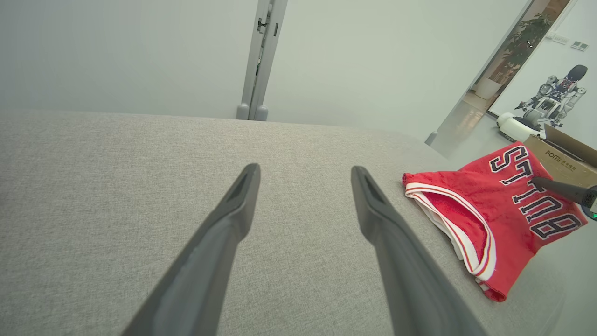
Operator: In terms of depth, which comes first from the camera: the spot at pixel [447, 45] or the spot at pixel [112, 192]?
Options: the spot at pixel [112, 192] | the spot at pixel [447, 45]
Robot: the spot at pixel [112, 192]
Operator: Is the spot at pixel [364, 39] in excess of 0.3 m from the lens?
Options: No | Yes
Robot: Yes
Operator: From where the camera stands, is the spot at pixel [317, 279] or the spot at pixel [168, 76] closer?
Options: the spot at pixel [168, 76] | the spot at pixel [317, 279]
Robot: the spot at pixel [317, 279]
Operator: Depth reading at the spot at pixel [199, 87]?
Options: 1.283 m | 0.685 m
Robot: 0.685 m
